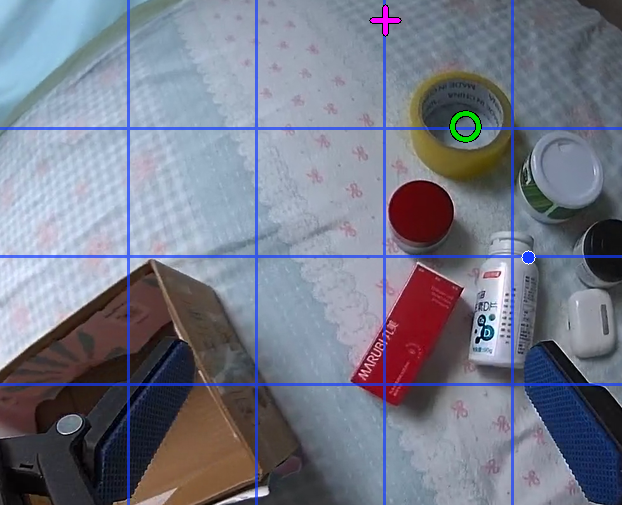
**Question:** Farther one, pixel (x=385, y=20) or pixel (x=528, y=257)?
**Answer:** pixel (x=385, y=20)

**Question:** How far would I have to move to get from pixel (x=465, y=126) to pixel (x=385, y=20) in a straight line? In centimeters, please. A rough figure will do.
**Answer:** 17

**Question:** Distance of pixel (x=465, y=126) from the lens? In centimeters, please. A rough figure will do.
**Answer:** 34

